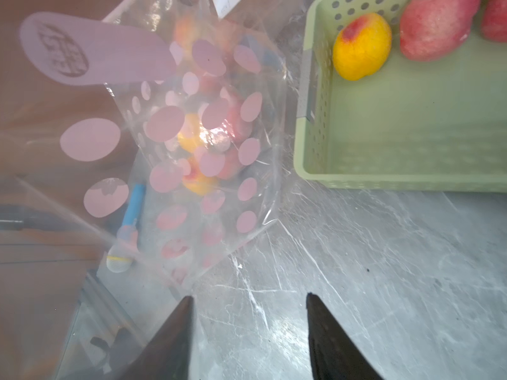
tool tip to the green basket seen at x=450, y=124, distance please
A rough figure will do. The gap is 0.27 metres.
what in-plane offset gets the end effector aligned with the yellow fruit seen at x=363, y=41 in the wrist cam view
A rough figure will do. Roughly 0.12 metres right and 0.12 metres up.
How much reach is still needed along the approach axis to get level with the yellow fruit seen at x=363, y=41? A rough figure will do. 0.22 metres more.
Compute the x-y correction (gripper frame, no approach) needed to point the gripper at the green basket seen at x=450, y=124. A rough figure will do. Shift 0.21 metres right and 0.04 metres up.
